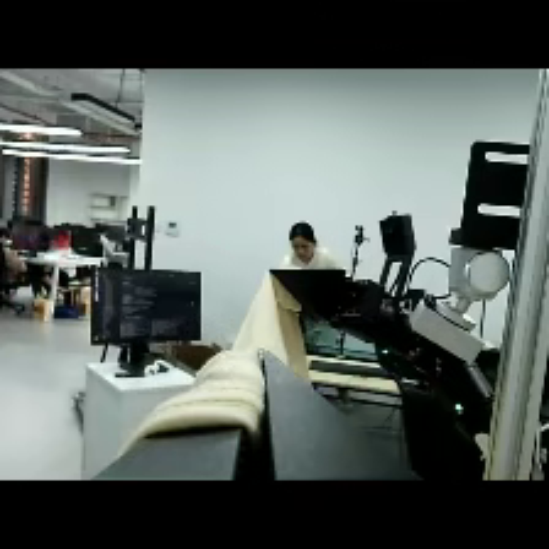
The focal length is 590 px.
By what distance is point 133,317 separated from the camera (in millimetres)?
3008

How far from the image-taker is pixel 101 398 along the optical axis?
2912mm

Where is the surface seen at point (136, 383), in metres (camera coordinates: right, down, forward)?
(-0.577, 0.482, 2.839)

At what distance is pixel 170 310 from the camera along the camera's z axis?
123.91 inches

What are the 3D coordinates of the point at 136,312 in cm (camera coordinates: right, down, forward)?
(-61.3, 14.7, 301.8)

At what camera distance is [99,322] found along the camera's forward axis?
289.7 cm

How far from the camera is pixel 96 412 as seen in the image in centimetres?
298.7

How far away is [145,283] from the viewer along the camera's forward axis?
9.980 feet

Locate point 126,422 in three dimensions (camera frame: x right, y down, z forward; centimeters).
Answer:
(-60.2, 64.7, 273.5)

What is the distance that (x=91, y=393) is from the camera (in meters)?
3.032

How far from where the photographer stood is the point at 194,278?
323.6cm

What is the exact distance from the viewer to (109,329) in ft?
9.615
